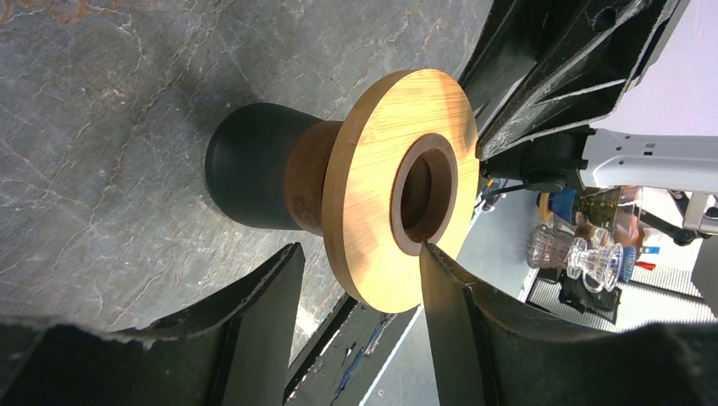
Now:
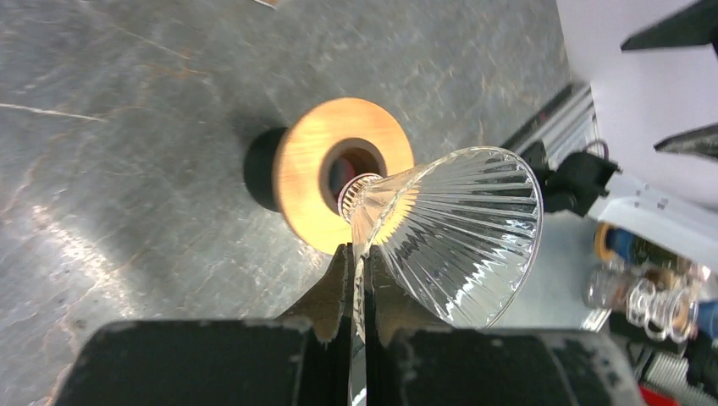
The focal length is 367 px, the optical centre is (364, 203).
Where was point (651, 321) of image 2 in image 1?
[590, 277]
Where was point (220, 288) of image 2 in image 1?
hidden
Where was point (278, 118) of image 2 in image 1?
[246, 92]
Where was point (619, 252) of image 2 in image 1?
[557, 213]
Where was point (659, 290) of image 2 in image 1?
[592, 246]
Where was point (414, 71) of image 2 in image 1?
[403, 22]
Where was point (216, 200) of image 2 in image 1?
[160, 229]
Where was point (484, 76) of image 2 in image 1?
[466, 33]
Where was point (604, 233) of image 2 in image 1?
[547, 196]
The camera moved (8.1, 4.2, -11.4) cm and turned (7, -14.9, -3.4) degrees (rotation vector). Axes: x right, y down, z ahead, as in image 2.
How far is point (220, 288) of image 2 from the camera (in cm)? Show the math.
Match in image 1: hidden, so can't triangulate
Depth: about 37.5 cm
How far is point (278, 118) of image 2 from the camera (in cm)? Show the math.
Match in image 1: (246, 92)
Lens distortion: small
With the camera's turn undone = (246, 92) rotated by (-7, 14.9, 3.4) degrees = (352, 140)
Parallax in x = 352 - 278 = 74 px
Pixels from centre = 352 - 364 = -12 px
Depth = (focal length * move right - pixels from centre * move ahead) / parallax = (367 * 8.1 - (-12) * (-11.4)) / 74 = (2972.7 - 136.8) / 74 = 2835.9 / 74 = 38.3 cm
